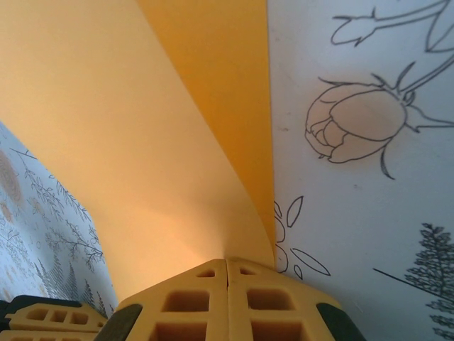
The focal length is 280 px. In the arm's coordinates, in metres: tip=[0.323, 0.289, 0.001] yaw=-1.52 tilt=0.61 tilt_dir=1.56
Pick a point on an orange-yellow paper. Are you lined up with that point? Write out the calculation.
Orange-yellow paper: pixel (95, 97)
Spot straight below the gripper: (229, 272)
Gap right in the image ≈ -0.056 m
Gap up in the image ≈ 0.053 m
Image right, in the arm's axes = (cos(yaw), sin(yaw)) = (cos(-1.52), sin(-1.52)) = (0.051, -0.999)
Image up, in the arm's axes = (-sin(yaw), cos(yaw)) = (0.999, 0.051)
Move = gap right × image right + gap up × image up = -0.056 × (0.051, -0.999) + 0.053 × (0.999, 0.051) = (0.050, 0.059) m
New position = tip + move = (0.323, 0.289) + (0.050, 0.059) = (0.373, 0.348) m
Length of the move = √(0.050² + 0.059²) = 0.077 m
Lined up (within 0.02 m)? 0.077 ≥ 0.02, so no
